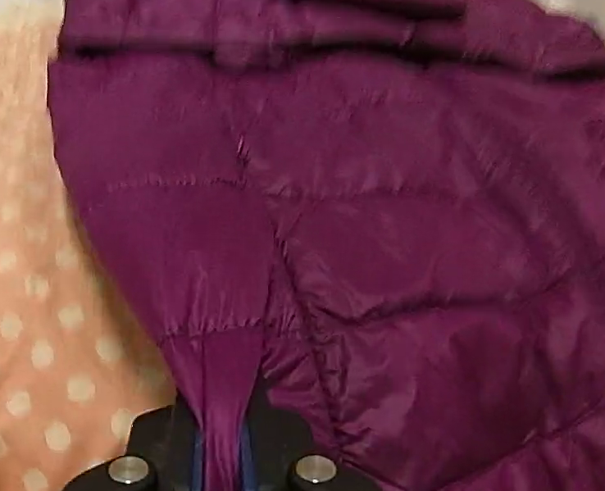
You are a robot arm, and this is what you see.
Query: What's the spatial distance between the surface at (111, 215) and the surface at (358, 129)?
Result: 12.5 cm
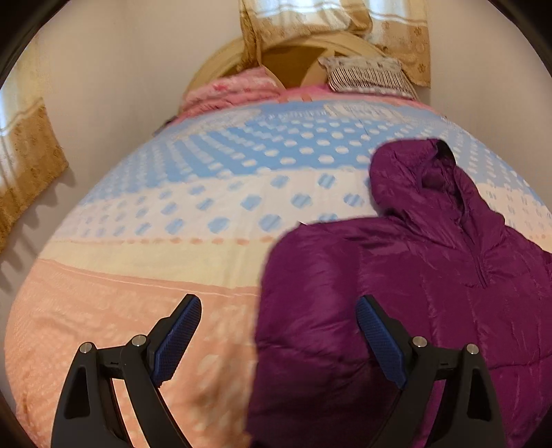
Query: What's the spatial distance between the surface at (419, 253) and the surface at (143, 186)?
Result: 53.4 cm
